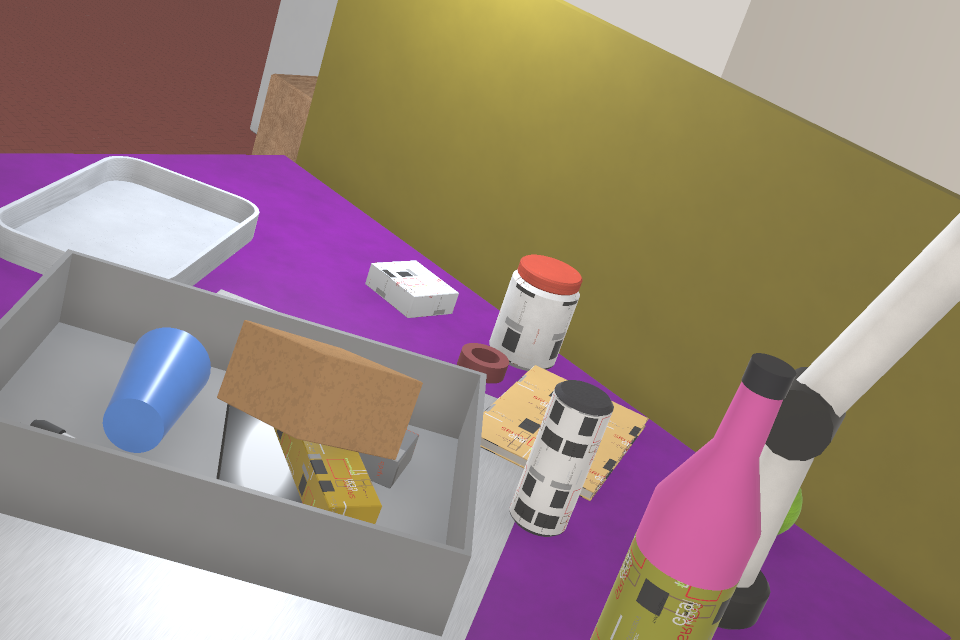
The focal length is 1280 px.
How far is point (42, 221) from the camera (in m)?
1.370
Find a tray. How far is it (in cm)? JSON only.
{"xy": [129, 221], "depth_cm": 143.8}
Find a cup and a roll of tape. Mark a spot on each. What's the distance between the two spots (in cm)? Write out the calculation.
Cup: pixel (155, 388), depth ~ 101.8 cm
Roll of tape: pixel (484, 361), depth ~ 139.1 cm
Difference in the image plane ~ 26.4 cm
Depth difference = 139.1 - 101.8 = 37.3 cm
Distance = sqrt(difference in the image plane**2 + depth difference**2) = sqrt(26.4**2 + 37.3**2) = 45.7 cm
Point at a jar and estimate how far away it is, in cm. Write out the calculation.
Location: (536, 312)
Opposite edges: (517, 367), (555, 259)
Apparent span = sqrt((555 - 517)**2 + (367 - 259)**2) = 114 px
True span ~ 12.6 cm
Distance from the camera = focal length * true span / apparent span = 1280 * 12.6 / 114 = 141.5 cm
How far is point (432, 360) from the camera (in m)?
1.187
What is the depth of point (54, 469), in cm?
90.7
